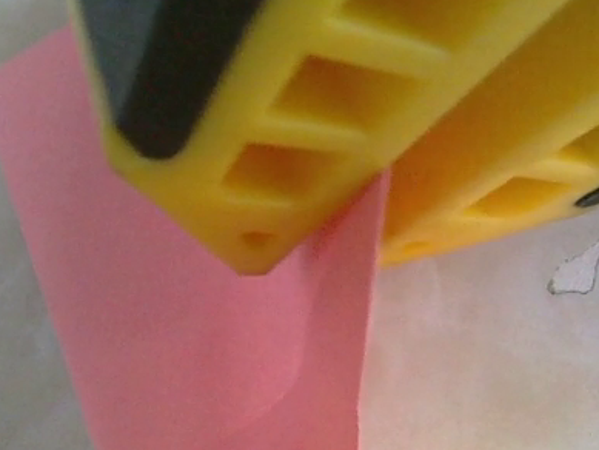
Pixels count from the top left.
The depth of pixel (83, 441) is 4.6 in.
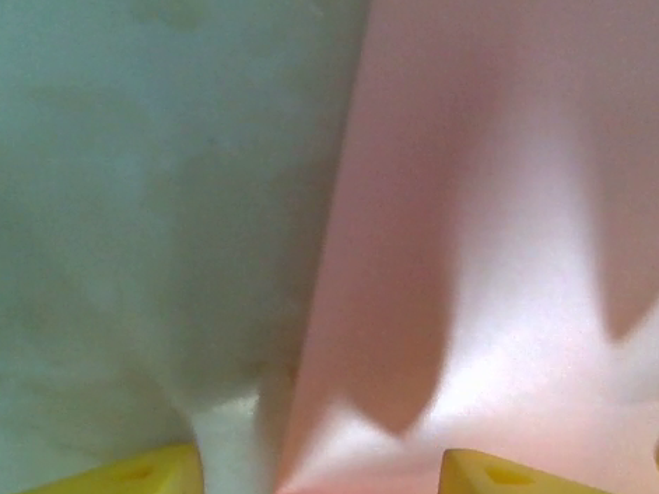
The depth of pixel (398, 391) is 3.9 in.
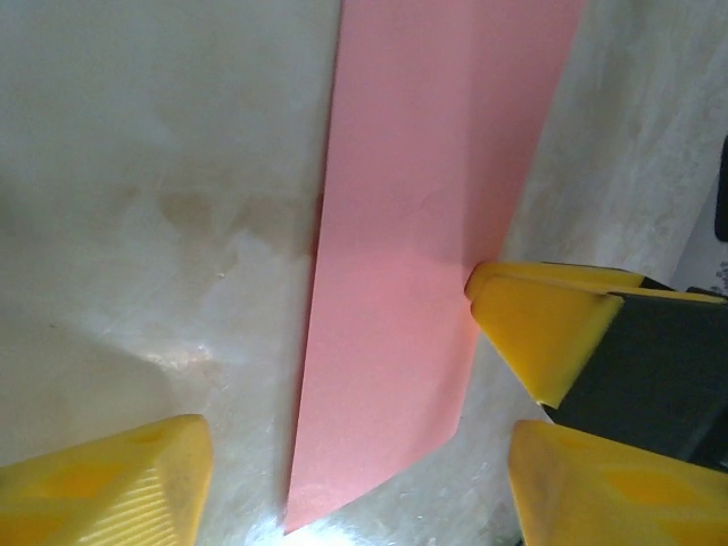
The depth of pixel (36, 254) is 2.7 in.
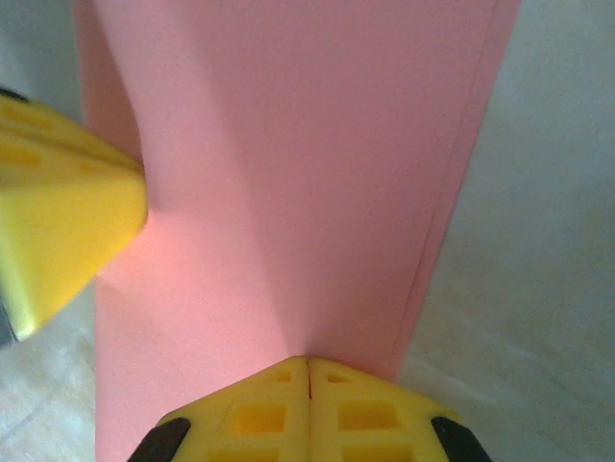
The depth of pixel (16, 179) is 2.6 in.
